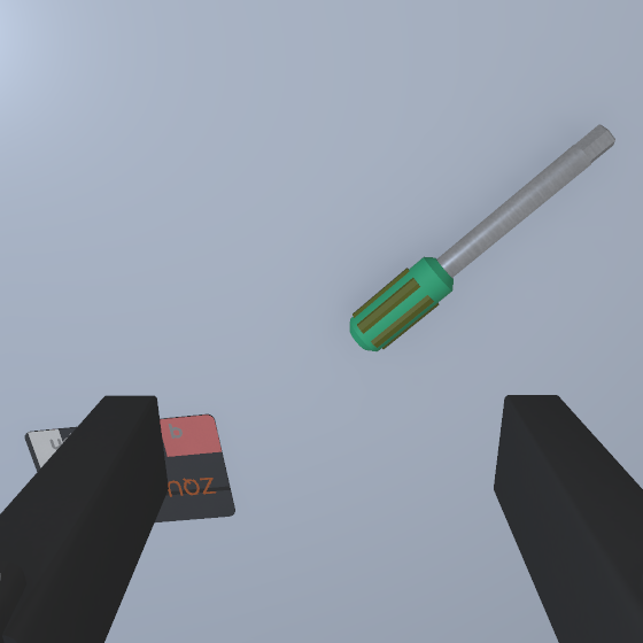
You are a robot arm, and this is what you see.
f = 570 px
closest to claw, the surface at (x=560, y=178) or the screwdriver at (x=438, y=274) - the screwdriver at (x=438, y=274)
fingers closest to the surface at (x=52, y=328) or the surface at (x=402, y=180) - the surface at (x=402, y=180)
